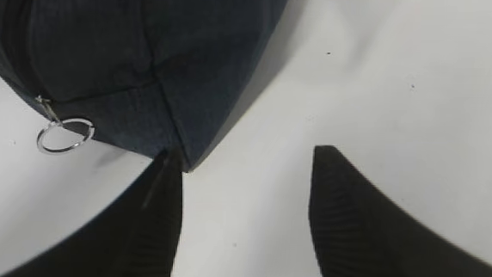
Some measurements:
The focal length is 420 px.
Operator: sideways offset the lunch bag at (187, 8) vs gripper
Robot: 2.5 centimetres to the left.
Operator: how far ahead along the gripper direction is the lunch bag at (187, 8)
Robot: 9.3 centimetres.
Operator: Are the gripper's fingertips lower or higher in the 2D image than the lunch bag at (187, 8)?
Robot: Lower.
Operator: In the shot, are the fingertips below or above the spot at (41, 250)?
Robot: Above.
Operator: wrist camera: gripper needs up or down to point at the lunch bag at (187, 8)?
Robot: Up.
